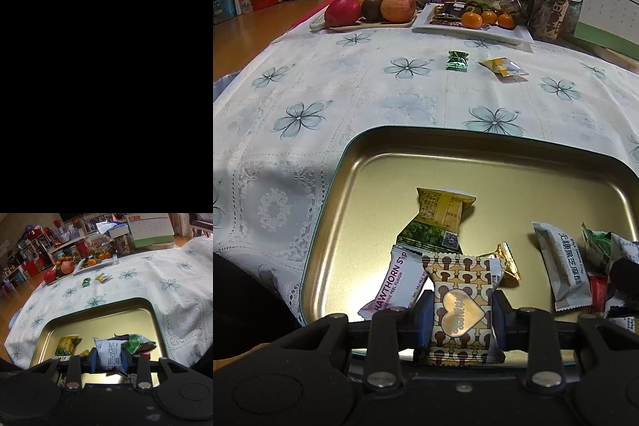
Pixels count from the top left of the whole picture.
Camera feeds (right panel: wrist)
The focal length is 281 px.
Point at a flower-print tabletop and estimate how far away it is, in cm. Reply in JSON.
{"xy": [274, 144], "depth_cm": 26.5}
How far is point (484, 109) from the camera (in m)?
0.340
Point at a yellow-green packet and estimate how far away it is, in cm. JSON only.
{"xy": [440, 220], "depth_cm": 21.4}
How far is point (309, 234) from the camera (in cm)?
25.7
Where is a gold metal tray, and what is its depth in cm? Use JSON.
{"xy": [342, 196], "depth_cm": 23.5}
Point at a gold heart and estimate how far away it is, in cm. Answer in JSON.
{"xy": [460, 306], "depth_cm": 14.0}
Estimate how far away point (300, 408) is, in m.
0.044
